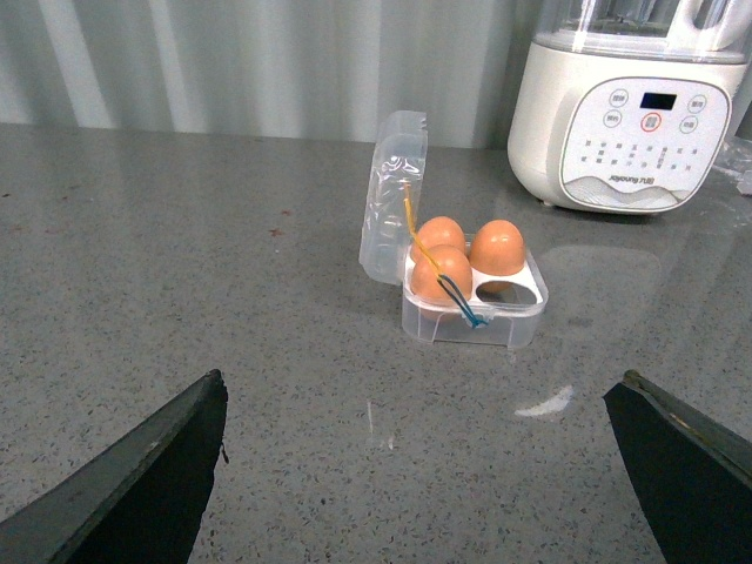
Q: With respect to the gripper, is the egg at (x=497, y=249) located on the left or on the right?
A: right
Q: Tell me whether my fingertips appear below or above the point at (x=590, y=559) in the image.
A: above
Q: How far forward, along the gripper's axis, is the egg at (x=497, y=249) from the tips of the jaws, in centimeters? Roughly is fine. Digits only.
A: 23
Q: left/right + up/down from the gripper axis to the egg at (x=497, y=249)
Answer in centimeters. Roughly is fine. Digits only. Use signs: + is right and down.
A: [8, 8]
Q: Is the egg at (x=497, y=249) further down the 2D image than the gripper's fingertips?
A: no
